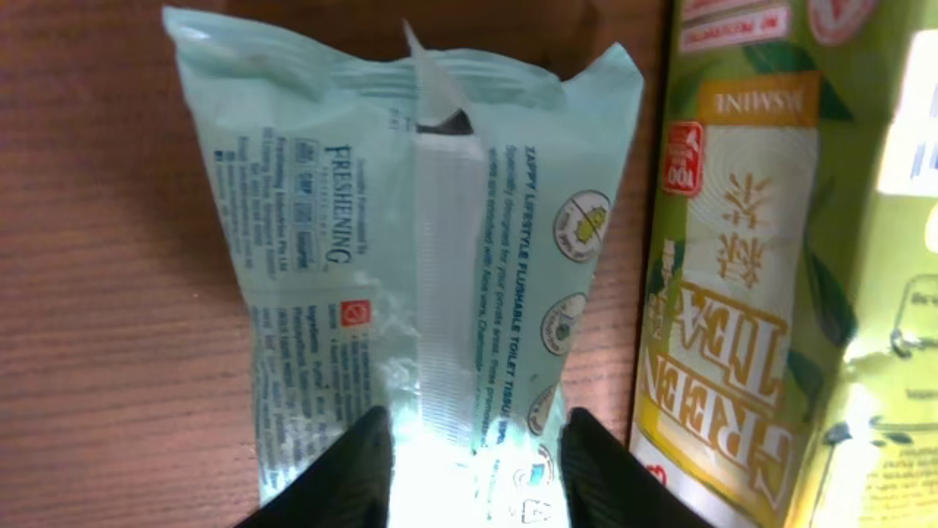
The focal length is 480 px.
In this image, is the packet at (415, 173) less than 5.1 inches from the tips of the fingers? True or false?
True
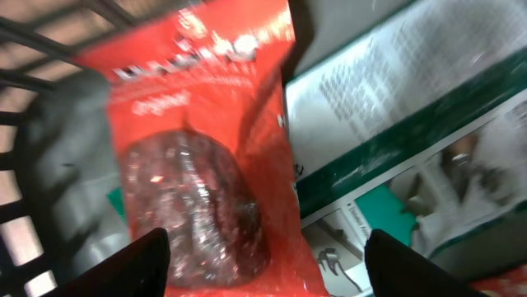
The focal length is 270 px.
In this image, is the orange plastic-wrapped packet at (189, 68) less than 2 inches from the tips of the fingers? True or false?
False
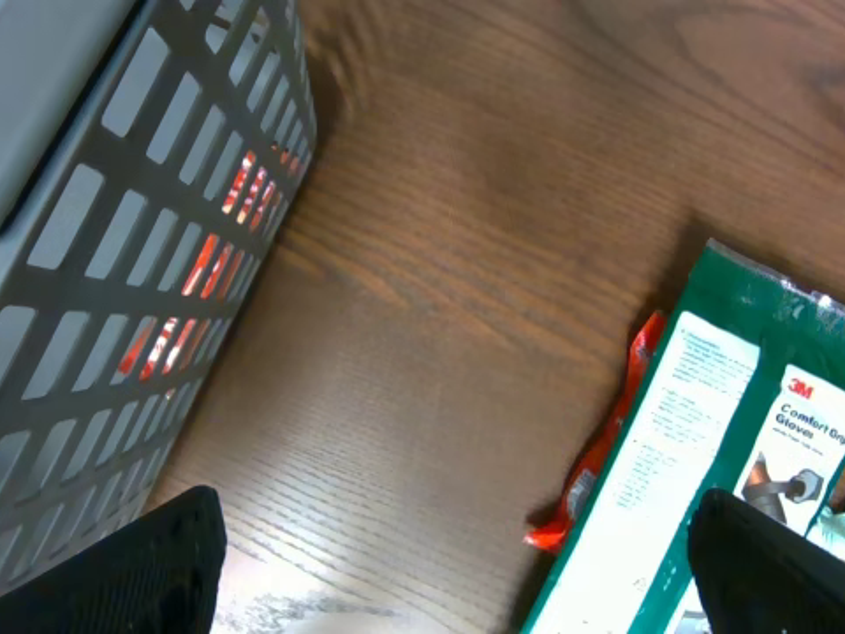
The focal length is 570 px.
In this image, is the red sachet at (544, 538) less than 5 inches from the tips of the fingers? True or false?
False
